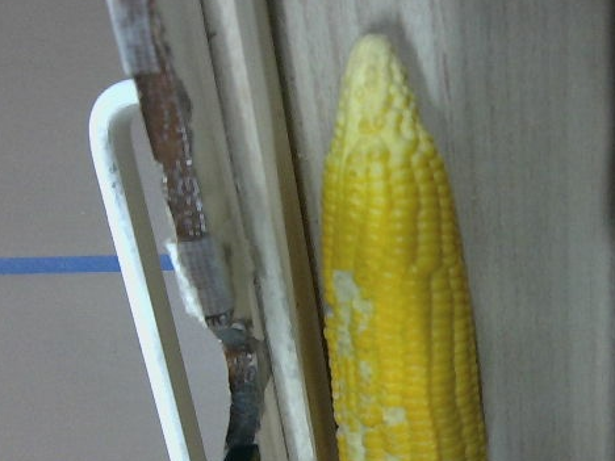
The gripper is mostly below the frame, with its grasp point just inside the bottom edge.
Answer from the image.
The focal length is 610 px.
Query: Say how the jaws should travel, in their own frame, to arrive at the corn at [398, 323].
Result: 0.012 meters left / 0.031 meters up / 0.018 meters forward
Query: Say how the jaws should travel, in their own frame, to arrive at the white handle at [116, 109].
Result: 0.093 meters left / 0.092 meters up / 0.025 meters forward
